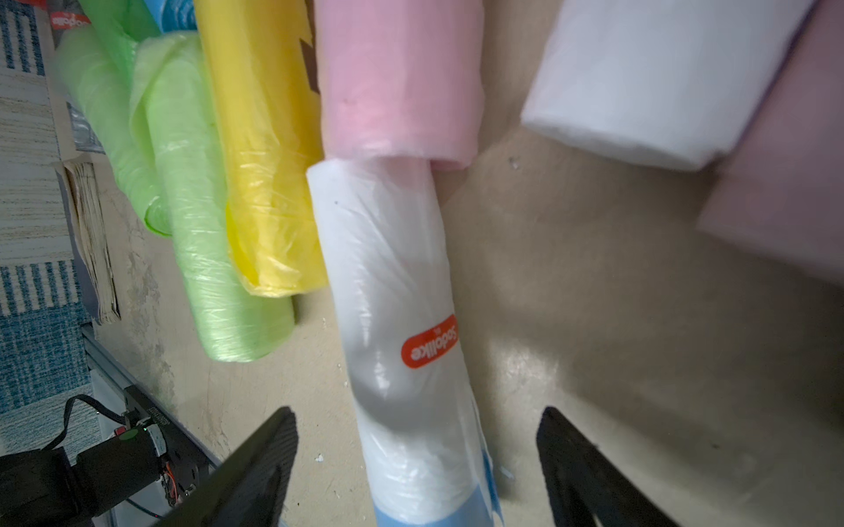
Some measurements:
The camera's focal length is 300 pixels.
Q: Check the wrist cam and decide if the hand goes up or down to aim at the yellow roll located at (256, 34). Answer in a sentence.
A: Aiming the end effector at the yellow roll located at (256, 34) requires, in the camera image, a move up.
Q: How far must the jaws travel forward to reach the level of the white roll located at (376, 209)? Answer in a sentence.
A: The approach depth from the fingertips to the white roll located at (376, 209) is about 2.8 centimeters.
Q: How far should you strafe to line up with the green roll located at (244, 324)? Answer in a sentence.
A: The left/right displacement of the green roll located at (244, 324) relative to the tool tip is 9.0 centimeters to the left.
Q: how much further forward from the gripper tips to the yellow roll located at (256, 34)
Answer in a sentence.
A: The gripper's remaining advance to be level with the yellow roll located at (256, 34) is 7.6 centimeters.
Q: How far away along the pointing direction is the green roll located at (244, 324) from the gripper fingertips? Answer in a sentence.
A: Counting only the direction the gripper points, the green roll located at (244, 324) is ahead of the jaw tips by 6.0 centimeters.
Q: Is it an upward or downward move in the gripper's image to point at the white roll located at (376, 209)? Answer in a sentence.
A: Per the wrist feed, pointing the jaws at the white roll located at (376, 209) needs a move up.
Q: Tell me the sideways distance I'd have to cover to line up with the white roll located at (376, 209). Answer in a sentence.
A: Seen from the wrist camera, the white roll located at (376, 209) is offset from the fingertips by 1.4 centimeters to the left.
